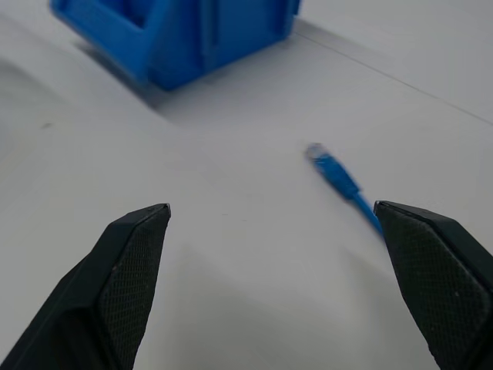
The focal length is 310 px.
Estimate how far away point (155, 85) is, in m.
0.229
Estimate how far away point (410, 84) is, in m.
0.250
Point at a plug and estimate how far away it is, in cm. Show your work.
Location: (339, 176)
Opposite edges: (340, 195), (355, 182)
Span in the image = √((355 − 340)² + (195 − 182)²) = 20 px
Physical span ≈ 1.1 cm
Distance from the camera = focal length × physical span / span in the image = 310 × 1.1 / 20 = 17.1 cm
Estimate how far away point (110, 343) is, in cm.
6.0
